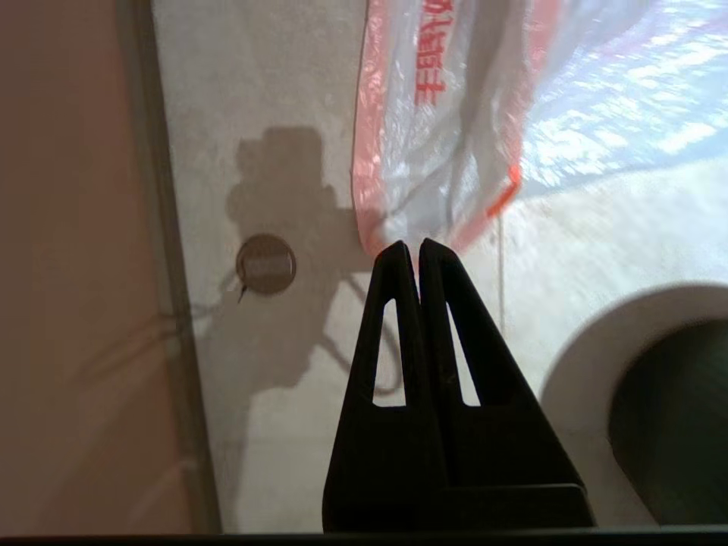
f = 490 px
Q1. Depth ordering question: the surface at (119, 430) in front of the surface at (37, 334) relative to the camera? (Y/N)
A1. N.

Q2. How far back from the lens is the surface at (315, 71) in millimetres? Tell me briefly.
A2. Close to 474 mm.

Q3. The surface at (136, 230) is how far from the camera in millimetres? Answer in a sentence.
A3. The surface at (136, 230) sits about 431 mm away.

Q4. Give me the range from the camera to the surface at (142, 521). Answer in millimetres. Tell me briefly.
A4. Close to 401 mm.

